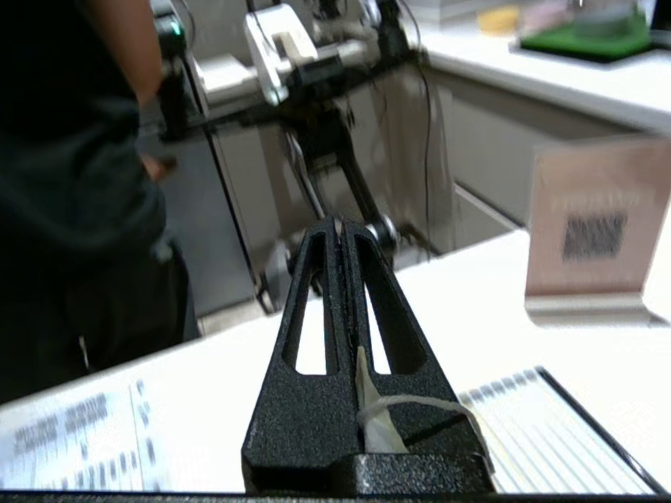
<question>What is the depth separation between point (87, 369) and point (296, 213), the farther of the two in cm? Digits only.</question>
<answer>118.1</answer>
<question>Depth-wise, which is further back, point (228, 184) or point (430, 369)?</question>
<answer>point (228, 184)</answer>
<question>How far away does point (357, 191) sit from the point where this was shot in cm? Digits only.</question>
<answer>125.6</answer>
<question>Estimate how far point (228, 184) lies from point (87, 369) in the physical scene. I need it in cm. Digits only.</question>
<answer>109.8</answer>
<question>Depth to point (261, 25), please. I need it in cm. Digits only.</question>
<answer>117.9</answer>
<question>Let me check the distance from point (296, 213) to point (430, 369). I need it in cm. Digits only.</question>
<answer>166.4</answer>
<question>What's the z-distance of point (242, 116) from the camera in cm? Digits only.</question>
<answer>116.0</answer>
